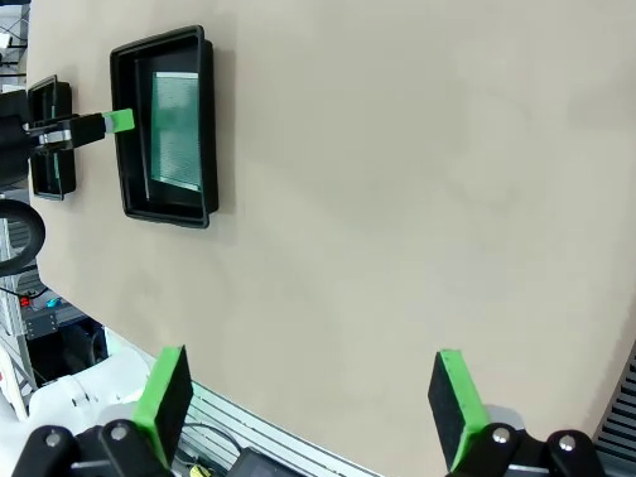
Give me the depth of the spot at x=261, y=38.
Seen from the camera, the spot at x=261, y=38 lies at a depth of 14.4 inches.
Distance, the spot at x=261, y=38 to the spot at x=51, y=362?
Straight-line distance, the spot at x=261, y=38 to the spot at x=51, y=362: 107.7 inches.
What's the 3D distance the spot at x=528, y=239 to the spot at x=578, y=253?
The distance of the spot at x=528, y=239 from the spot at x=578, y=253 is about 1.4 inches.
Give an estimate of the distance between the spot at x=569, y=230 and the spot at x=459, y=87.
Measured in 3D, the distance from the spot at x=569, y=230 to the spot at x=459, y=87 is 4.7 inches.
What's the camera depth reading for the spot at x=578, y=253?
In this image, the depth of the spot at x=578, y=253 is roughly 10.1 inches.
